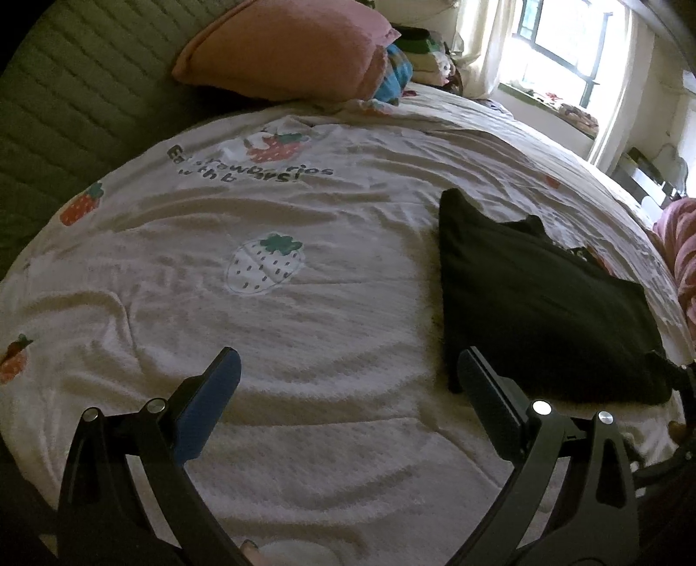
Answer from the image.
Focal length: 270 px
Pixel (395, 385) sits 0.15 metres from the camera.
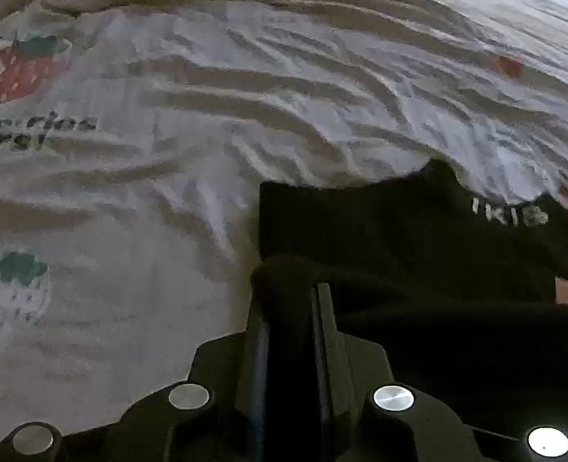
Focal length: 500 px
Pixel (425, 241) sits 0.37 metres from the camera.
